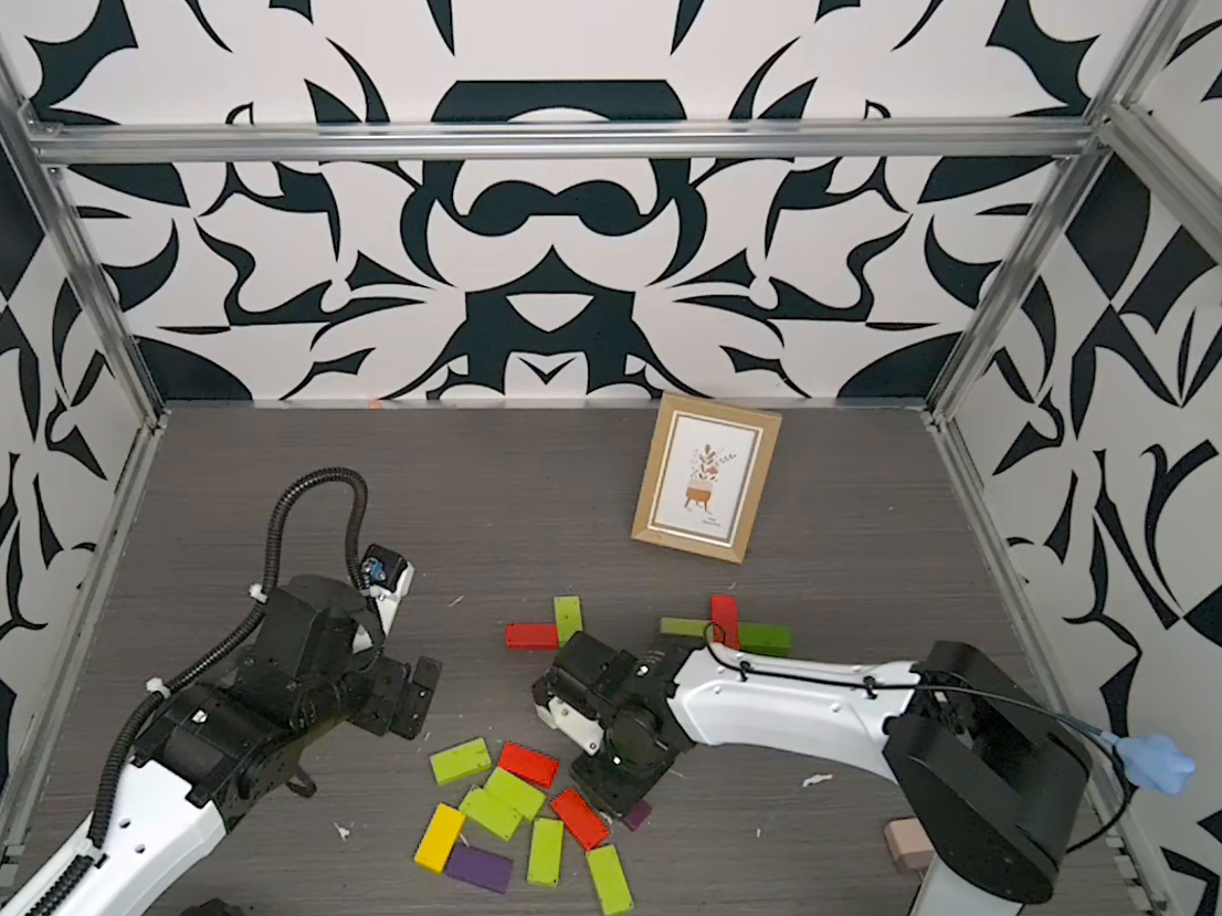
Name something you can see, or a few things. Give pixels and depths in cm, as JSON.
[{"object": "lime block", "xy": [604, 863], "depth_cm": 82.5}, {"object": "yellow block", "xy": [435, 845], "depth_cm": 83.6}, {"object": "wooden picture frame", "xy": [705, 475], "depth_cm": 103.5}, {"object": "lime block pair", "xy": [502, 804], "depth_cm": 86.0}, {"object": "lime block", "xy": [547, 835], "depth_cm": 84.4}, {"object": "purple block", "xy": [476, 867], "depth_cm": 83.0}]
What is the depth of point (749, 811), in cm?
86.7
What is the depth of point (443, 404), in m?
1.267
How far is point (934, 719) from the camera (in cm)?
51.8
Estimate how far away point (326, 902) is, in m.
0.818
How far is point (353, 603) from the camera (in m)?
0.589
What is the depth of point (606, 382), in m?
1.244
